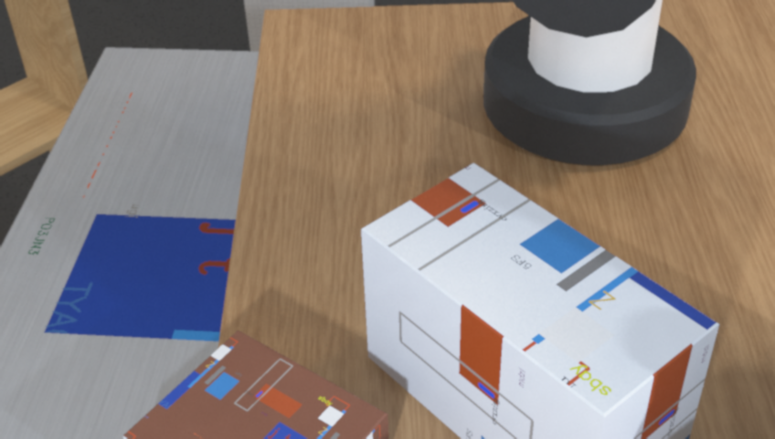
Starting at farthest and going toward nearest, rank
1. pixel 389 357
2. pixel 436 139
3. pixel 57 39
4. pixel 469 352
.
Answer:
pixel 57 39, pixel 436 139, pixel 389 357, pixel 469 352

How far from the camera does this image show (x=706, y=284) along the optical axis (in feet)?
1.731

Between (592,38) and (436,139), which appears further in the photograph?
(436,139)

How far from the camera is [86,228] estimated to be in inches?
22.50

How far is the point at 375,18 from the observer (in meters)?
0.723

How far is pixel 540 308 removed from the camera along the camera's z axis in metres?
0.407

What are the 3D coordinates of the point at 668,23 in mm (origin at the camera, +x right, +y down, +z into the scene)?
(186, -130, 709)

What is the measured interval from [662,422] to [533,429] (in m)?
0.050

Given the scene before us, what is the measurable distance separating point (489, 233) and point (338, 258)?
12.9cm

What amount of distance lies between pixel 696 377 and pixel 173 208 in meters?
0.297

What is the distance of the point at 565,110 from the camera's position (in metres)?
0.580

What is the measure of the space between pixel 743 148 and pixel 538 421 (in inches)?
10.85

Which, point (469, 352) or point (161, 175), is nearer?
point (469, 352)

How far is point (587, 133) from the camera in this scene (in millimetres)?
580

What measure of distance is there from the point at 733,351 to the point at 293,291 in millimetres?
211

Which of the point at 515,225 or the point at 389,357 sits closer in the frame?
the point at 515,225

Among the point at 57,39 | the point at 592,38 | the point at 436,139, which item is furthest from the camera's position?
the point at 57,39

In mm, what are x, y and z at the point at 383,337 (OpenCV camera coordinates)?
(-2, 53, 475)

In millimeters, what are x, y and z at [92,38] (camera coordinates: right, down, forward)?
(-625, -383, 2272)

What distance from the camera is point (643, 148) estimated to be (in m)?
0.592

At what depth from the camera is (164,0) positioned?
238.6 centimetres

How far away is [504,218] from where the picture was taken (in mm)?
446

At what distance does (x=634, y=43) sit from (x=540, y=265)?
0.667 feet
